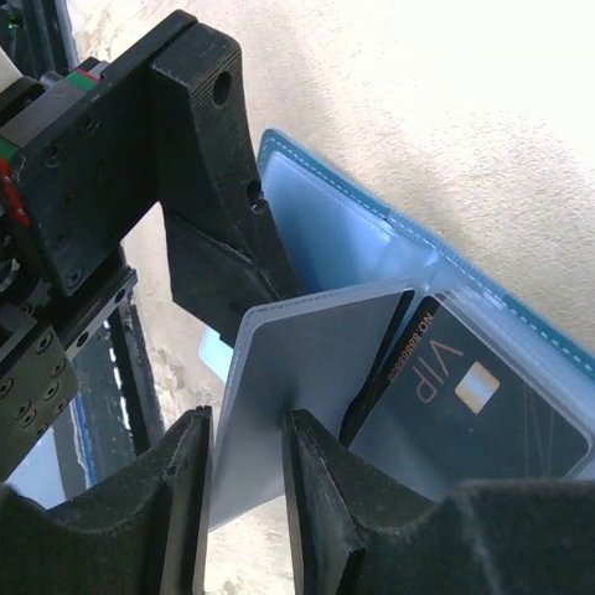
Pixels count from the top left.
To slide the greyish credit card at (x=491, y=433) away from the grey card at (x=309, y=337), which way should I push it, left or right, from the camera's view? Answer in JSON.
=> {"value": "right"}
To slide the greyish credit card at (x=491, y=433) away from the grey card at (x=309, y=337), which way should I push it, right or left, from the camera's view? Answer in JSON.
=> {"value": "right"}
